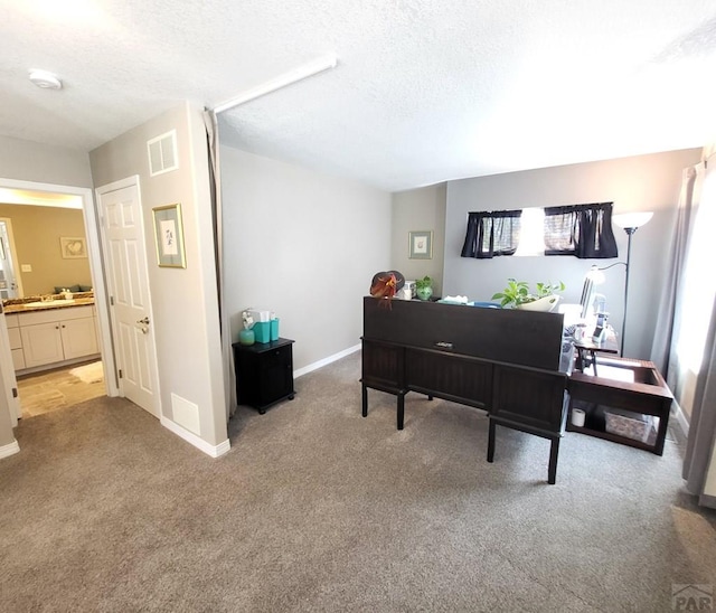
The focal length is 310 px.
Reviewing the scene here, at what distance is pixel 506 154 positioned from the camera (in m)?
3.21

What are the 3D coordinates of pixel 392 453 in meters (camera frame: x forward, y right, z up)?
(2.36, 0.26, -1.11)

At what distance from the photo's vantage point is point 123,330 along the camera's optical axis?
10.0 ft

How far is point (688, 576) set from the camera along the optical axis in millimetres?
1444

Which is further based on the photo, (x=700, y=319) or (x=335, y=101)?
(x=700, y=319)

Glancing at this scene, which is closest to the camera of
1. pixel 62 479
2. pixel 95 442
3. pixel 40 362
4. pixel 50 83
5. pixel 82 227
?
pixel 50 83

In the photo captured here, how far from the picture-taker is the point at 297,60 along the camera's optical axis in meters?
1.59

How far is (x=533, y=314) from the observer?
1937mm

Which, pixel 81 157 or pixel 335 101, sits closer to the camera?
pixel 335 101

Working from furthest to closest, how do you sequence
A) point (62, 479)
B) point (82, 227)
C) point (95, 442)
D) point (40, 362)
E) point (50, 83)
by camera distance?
point (82, 227)
point (40, 362)
point (95, 442)
point (62, 479)
point (50, 83)

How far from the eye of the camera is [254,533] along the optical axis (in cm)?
169

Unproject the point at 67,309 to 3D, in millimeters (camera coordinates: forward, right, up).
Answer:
(3998, -3719, -36)

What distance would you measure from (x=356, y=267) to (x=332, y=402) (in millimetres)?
2153

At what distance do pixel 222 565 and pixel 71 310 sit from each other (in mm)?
4122

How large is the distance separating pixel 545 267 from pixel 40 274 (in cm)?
679

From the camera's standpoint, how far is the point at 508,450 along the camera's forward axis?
7.88 ft

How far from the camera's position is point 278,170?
339cm

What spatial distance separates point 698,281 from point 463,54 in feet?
9.30

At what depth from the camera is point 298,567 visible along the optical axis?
1.50 meters

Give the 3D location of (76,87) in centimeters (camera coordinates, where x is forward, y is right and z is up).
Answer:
(180, -162, 126)

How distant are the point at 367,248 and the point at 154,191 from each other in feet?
9.86

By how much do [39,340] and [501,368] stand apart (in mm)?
5146

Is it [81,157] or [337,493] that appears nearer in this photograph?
[337,493]
